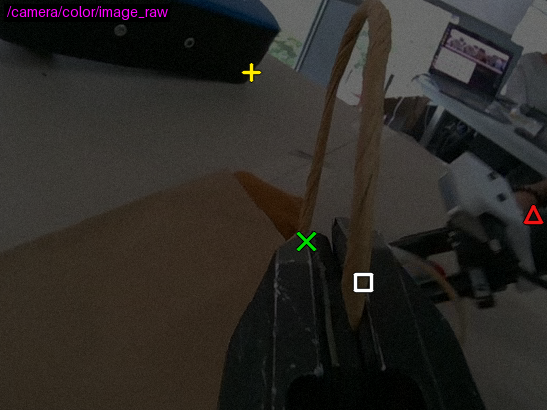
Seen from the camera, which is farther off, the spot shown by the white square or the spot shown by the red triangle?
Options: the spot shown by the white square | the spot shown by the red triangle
the spot shown by the red triangle

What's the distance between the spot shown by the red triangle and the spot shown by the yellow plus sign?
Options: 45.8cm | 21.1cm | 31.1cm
45.8cm

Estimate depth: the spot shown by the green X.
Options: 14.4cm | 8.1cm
8.1cm

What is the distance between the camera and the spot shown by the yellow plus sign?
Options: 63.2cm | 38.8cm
63.2cm

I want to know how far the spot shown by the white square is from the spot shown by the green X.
1.9cm.

